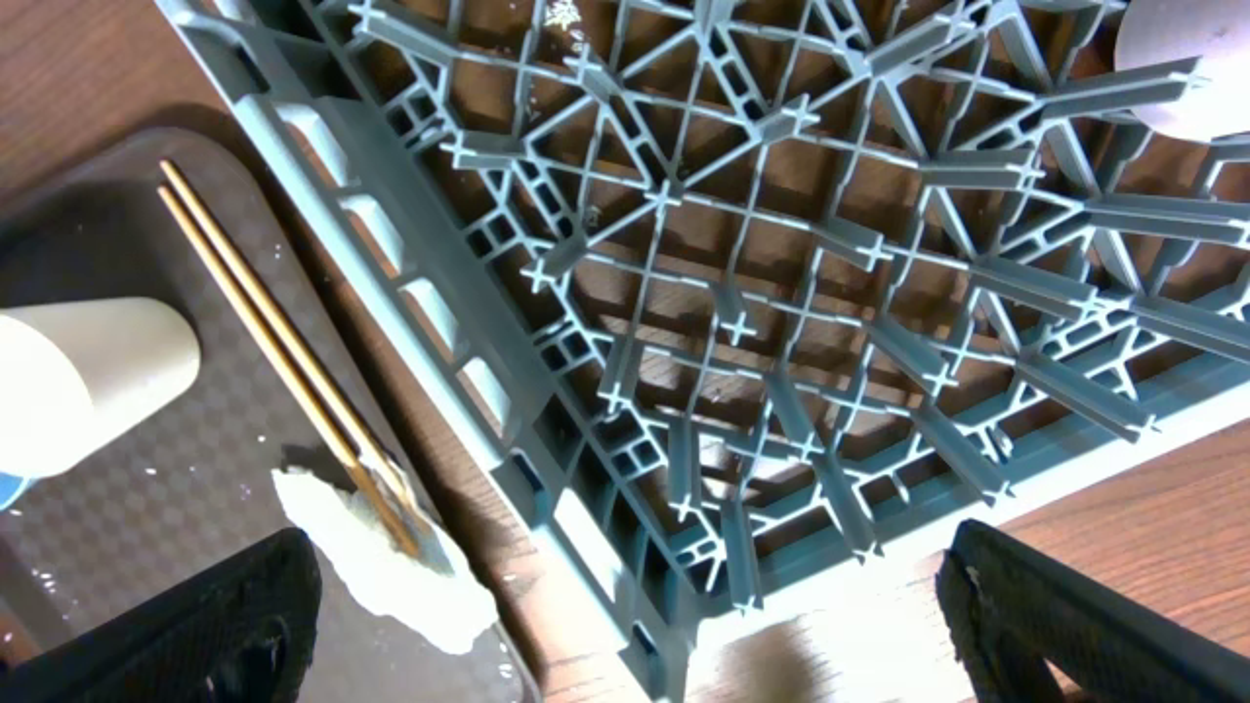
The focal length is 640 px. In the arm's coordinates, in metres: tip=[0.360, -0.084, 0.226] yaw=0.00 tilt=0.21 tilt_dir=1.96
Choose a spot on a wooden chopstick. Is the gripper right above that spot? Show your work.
Wooden chopstick: at (237, 295)
Spot straight below the gripper: (660, 309)
Error right in the image: about -0.224 m
Error up in the image: about 0.006 m
Image right, in the arm's axes = (cos(yaw), sin(yaw)) = (cos(0.00), sin(0.00)) = (1.000, 0.000)
Image up, in the arm's axes = (-sin(yaw), cos(yaw)) = (0.000, 1.000)
Move = error right * image right + error up * image up = -0.224 * (1.000, 0.000) + 0.006 * (0.000, 1.000) = (-0.224, 0.006) m
Goal = tip + move = (0.360, -0.084) + (-0.224, 0.006) = (0.136, -0.078) m
Distance to move = sqrt((-0.224)^2 + 0.006^2) = 0.224 m
Lined up (within 0.02 m)? 0.224 >= 0.02, so no
